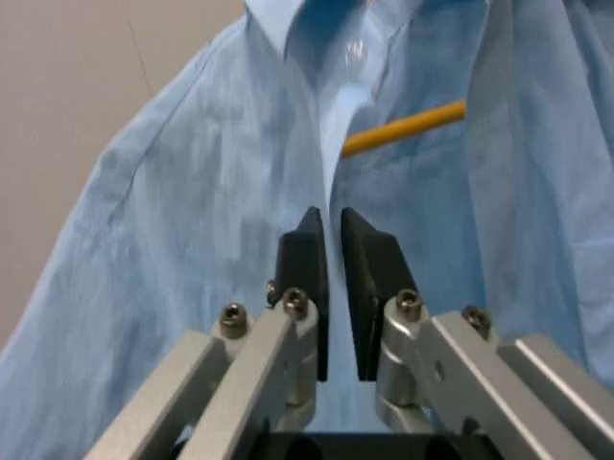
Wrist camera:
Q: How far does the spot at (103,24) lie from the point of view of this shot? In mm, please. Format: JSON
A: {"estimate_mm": 532}
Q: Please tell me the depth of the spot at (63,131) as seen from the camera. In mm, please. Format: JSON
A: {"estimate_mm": 502}
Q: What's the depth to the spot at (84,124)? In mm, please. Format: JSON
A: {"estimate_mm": 515}
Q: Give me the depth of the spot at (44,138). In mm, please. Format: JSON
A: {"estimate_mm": 491}
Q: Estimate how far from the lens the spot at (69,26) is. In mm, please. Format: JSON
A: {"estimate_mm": 512}
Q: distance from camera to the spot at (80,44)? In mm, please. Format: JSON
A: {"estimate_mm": 517}
